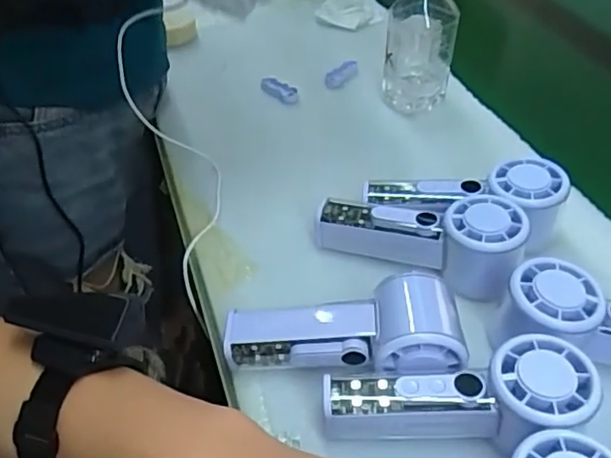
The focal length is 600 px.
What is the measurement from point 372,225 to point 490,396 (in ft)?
0.523

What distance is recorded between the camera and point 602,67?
936mm

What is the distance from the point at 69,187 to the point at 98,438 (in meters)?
0.312

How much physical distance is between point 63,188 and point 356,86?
345mm

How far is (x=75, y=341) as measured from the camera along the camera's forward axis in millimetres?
312

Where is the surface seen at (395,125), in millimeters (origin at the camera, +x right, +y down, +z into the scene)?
(98, -114, 658)

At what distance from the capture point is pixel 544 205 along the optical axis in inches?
17.50

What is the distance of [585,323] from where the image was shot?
0.369 metres

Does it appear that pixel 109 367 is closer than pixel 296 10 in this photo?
Yes

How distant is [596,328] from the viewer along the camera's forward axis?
1.248ft

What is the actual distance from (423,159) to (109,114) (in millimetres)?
335

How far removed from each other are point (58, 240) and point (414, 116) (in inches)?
15.09

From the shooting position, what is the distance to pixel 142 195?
0.734 metres

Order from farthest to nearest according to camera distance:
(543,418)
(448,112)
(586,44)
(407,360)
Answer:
(586,44) > (448,112) > (407,360) > (543,418)

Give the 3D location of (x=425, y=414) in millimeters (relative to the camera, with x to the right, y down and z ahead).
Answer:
(69, 107, 351)

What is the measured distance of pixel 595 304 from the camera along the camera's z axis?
38.1cm

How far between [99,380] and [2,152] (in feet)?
0.930

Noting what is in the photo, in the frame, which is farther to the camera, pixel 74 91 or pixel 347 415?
pixel 74 91

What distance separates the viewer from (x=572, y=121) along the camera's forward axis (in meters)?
1.064

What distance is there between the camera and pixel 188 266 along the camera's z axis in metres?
0.499

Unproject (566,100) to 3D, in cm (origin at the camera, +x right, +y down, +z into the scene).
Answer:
(45.0, -22.2, 105.1)

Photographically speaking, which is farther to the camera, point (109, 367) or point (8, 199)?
point (8, 199)

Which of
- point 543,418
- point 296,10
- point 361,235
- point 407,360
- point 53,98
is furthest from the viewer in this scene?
point 296,10
